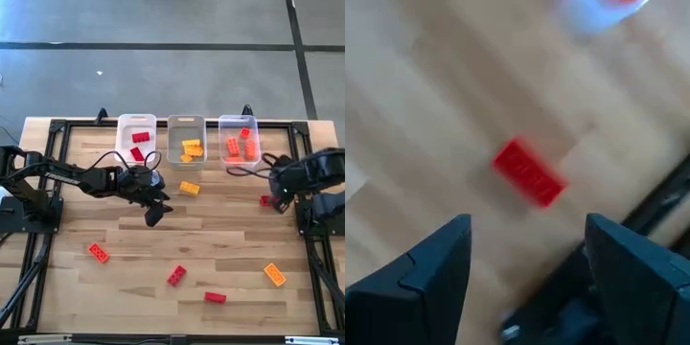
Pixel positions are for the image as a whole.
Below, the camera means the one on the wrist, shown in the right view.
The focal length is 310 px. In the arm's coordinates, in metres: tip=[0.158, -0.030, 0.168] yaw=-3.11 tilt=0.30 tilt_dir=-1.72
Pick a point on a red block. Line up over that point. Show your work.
Red block: at (527, 172)
Going straight down, the gripper lands at: (502, 182)
Error right in the picture ≈ 0.020 m
Error up in the picture ≈ 0.008 m
Picture right, in the arm's axes = (cos(yaw), sin(yaw)) = (cos(-3.11), sin(-3.11)) = (-1.000, -0.032)
Picture up, in the arm's axes = (-sin(yaw), cos(yaw)) = (0.032, -1.000)
Move = error right × picture right + error up × picture up = 0.020 × (-1.000, -0.032) + 0.008 × (0.032, -1.000) = (-0.020, -0.009) m
Goal = tip + move = (0.158, -0.030) + (-0.020, -0.009) = (0.138, -0.039) m
Length of the move = √((-0.020)² + (-0.009)²) = 0.022 m
Lined up before moving (within 0.02 m)? 0.022 ≥ 0.02, so no
